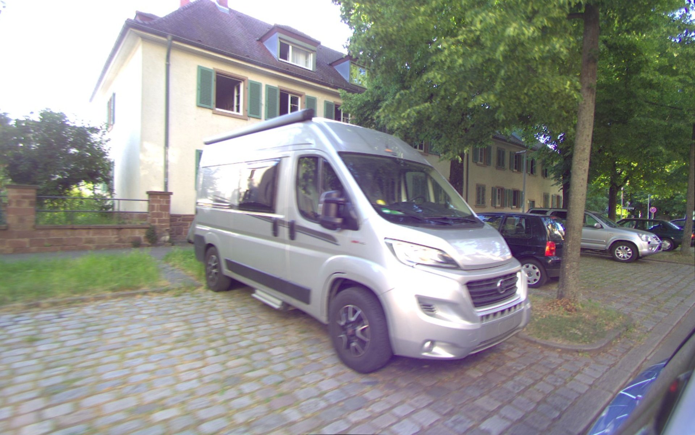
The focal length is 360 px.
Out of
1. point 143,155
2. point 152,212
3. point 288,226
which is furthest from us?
point 143,155

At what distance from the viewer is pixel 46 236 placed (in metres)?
8.81

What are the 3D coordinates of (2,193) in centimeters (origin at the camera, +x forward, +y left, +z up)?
(839, 794, 46)

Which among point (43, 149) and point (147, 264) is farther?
point (43, 149)

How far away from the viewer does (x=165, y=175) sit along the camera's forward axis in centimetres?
1175

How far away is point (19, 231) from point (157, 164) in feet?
13.4

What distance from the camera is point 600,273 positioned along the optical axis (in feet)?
29.3

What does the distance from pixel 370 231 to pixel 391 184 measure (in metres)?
2.29

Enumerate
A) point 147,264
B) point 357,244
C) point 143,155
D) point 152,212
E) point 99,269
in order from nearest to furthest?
point 357,244
point 99,269
point 147,264
point 152,212
point 143,155

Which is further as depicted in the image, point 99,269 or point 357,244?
point 99,269

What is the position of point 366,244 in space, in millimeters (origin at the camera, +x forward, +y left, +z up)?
(3169, -207, -266)

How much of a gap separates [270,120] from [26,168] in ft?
33.2

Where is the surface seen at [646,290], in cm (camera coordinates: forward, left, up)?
(712, -601, -146)

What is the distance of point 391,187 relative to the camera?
5.40 m

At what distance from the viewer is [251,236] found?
4800 millimetres

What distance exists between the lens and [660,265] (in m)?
10.8

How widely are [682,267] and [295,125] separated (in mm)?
12665

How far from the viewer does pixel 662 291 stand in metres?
7.15

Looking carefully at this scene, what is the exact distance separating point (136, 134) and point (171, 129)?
1.07 meters

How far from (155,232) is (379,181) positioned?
7851mm

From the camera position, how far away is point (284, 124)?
444cm

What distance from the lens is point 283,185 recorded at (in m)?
4.23
